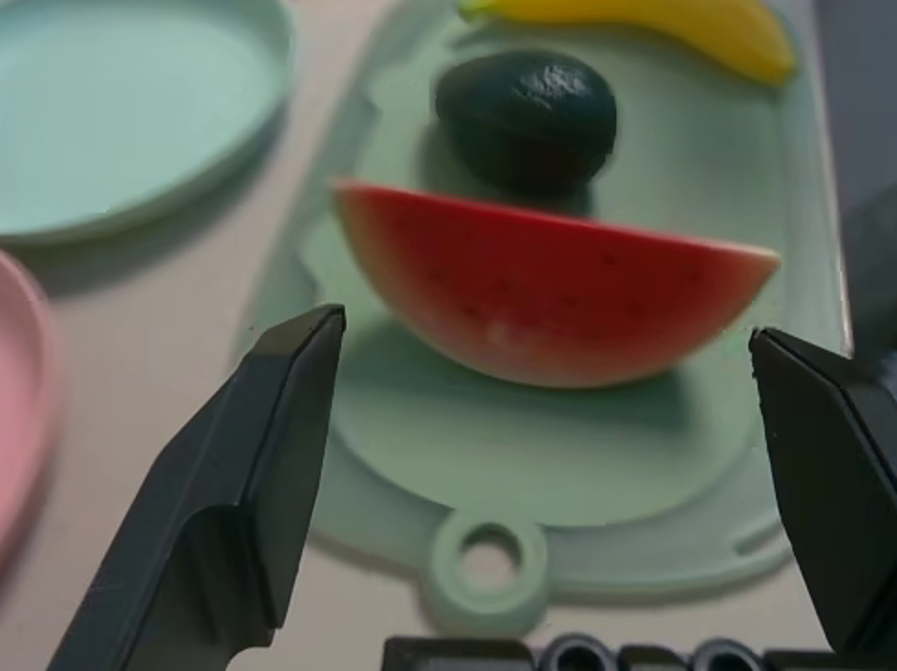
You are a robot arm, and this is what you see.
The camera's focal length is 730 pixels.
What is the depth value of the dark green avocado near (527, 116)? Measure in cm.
Approximately 26.7 cm.

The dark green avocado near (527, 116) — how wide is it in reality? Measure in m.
Approximately 0.068 m.

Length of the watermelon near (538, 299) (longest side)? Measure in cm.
Approximately 10.7 cm.

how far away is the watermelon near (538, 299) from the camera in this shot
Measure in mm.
Approximately 211 mm.

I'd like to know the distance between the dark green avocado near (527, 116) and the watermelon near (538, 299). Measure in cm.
Approximately 8.8 cm.

